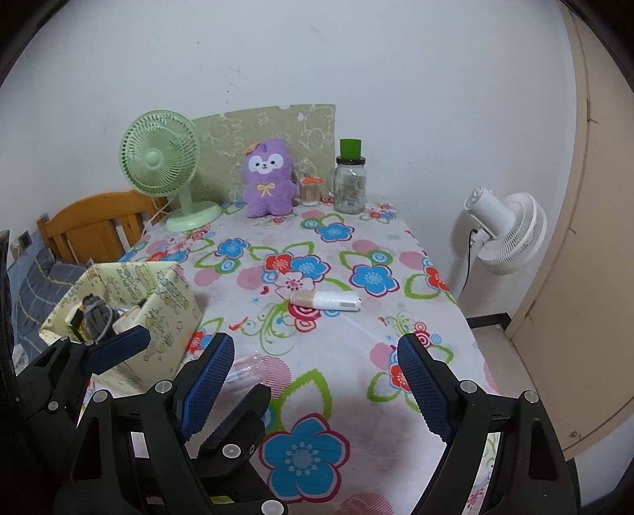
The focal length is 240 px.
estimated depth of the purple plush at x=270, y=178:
22.5 inches
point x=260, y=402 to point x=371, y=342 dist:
8.3 inches
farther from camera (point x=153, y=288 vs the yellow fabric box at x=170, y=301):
Point x=153, y=288
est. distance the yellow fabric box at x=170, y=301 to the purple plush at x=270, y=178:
16.7 inches
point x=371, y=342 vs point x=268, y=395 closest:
Point x=268, y=395
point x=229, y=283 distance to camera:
15.4 inches
